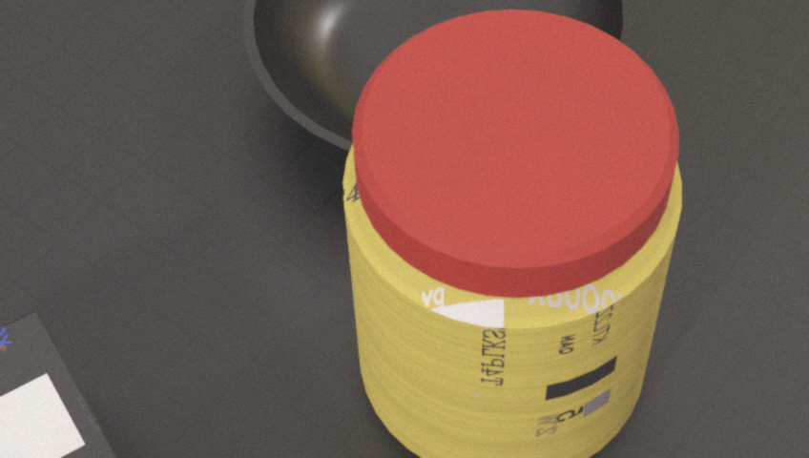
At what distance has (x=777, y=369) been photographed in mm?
385

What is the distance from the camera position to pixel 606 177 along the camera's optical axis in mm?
299

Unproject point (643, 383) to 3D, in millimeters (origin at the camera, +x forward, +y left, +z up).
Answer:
(384, -61, -39)

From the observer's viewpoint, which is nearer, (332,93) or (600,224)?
(600,224)

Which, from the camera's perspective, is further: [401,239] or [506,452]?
[506,452]

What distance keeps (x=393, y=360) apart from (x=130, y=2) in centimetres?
17.8

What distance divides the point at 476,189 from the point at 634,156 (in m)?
0.033

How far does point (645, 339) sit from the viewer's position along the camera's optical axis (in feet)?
1.114

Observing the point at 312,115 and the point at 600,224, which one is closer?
the point at 600,224

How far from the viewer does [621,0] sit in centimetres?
42.3

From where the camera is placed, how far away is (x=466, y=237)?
0.292m

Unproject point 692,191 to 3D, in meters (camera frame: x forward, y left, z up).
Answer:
(0.417, -0.079, 0.010)

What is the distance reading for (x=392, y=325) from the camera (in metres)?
0.324

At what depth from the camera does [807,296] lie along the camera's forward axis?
1.302ft

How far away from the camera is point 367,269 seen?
0.317 metres

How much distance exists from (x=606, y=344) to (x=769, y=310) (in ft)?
0.300

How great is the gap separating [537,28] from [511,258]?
0.058m
